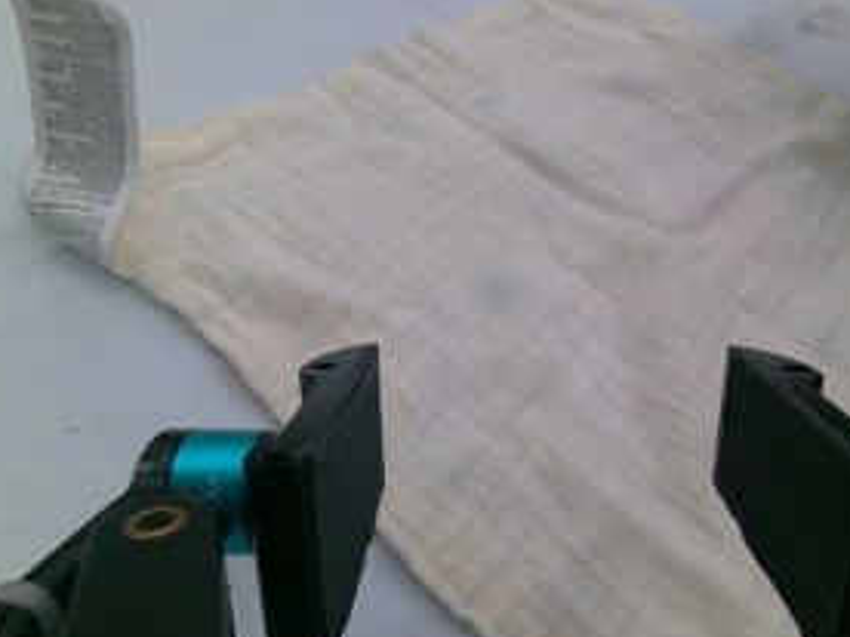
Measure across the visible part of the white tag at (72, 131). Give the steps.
Physical size ≈ 2.9 cm
Endpoints: (36, 134), (137, 126)
Size in pixels = sqrt((137 - 36)^2 + (134 - 126)^2) = 101 px
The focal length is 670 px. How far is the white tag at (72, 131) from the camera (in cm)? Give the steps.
Depth = focal length * physical size / size in pixels = 670 * 2.9 / 101 = 19.2 cm
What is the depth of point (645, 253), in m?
0.236
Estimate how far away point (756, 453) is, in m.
0.091
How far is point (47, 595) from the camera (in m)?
0.064
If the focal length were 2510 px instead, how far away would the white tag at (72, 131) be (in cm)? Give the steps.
Depth = focal length * physical size / size in pixels = 2510 * 2.9 / 101 = 72.1 cm
